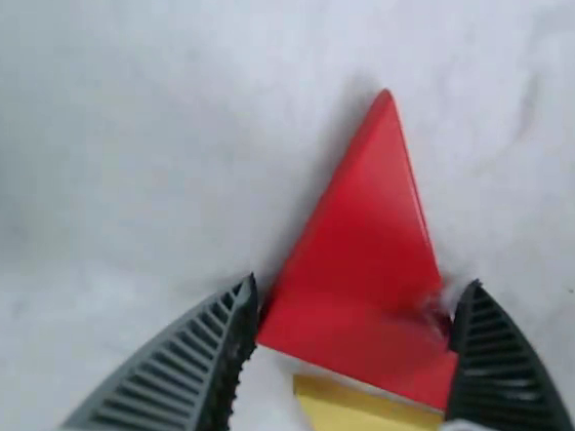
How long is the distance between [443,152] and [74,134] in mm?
88

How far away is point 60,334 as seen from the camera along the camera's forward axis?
13.7 cm

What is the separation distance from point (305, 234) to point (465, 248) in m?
0.043

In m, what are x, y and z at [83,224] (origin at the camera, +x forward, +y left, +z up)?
(0.121, 0.053, -0.002)

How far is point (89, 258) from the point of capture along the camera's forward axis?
12.5cm

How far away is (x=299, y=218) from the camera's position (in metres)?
0.119

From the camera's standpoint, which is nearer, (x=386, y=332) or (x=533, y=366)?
(x=533, y=366)

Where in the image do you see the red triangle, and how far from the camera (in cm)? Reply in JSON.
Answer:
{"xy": [365, 242], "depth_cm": 10.9}

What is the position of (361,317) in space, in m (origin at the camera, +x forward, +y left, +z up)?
(0.119, -0.019, -0.026)

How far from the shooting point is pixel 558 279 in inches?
4.94

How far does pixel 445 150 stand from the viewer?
11.0 cm

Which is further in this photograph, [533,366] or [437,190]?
[437,190]

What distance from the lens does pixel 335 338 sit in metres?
0.122

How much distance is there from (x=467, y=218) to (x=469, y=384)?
44 mm

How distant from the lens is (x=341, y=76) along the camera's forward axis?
103 mm

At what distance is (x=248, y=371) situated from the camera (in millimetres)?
140
